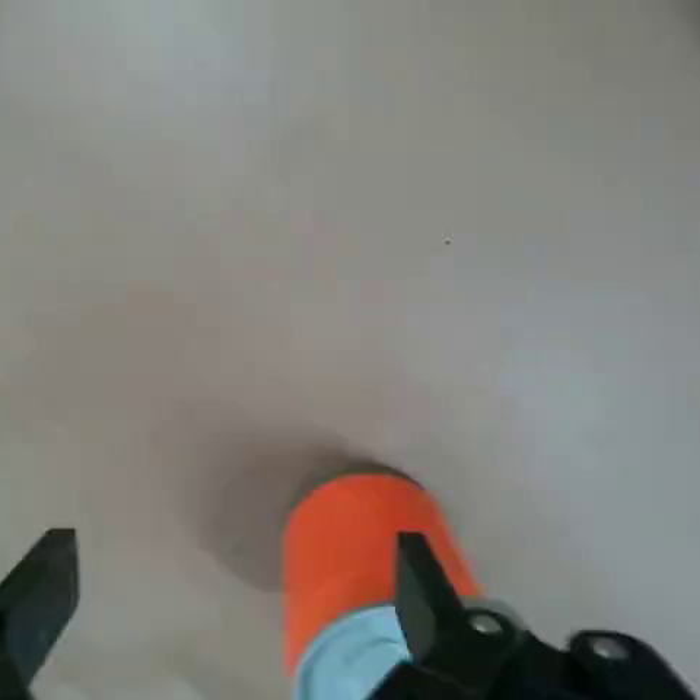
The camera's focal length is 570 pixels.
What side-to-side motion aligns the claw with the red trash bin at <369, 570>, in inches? It comes to 3.2 in right.
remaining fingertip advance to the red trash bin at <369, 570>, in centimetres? 27.1 cm along the approach axis.
